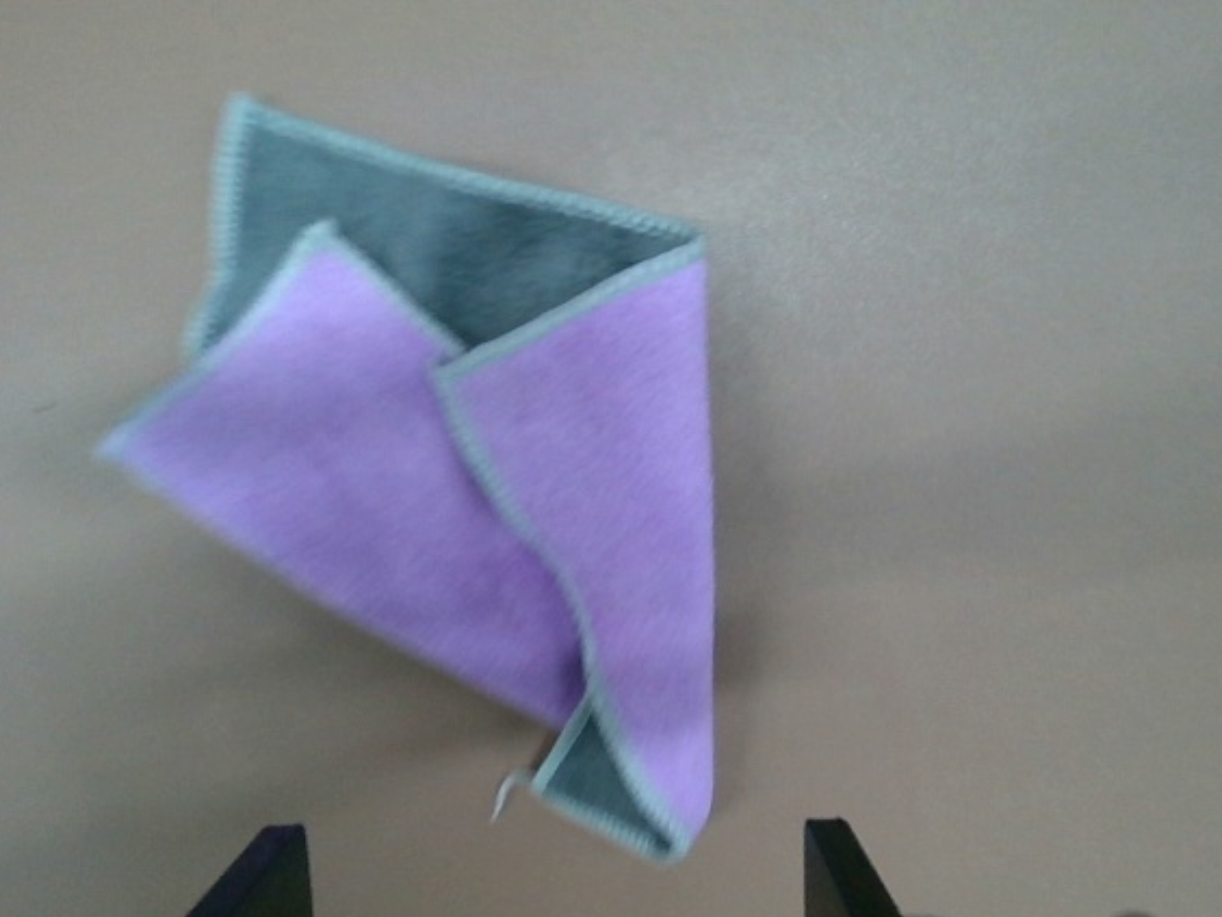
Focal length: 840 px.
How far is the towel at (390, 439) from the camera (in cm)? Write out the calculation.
True size ≈ 16.8 cm
Endpoints: (188, 365), (711, 557)
Size in pixels = sqrt((711 - 188)^2 + (557 - 365)^2) = 557 px
Distance = focal length * true size / size in pixels = 840 * 16.8 / 557 = 25.3 cm
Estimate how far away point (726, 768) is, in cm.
29.5
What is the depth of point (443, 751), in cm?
29.0
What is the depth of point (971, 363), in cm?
26.3
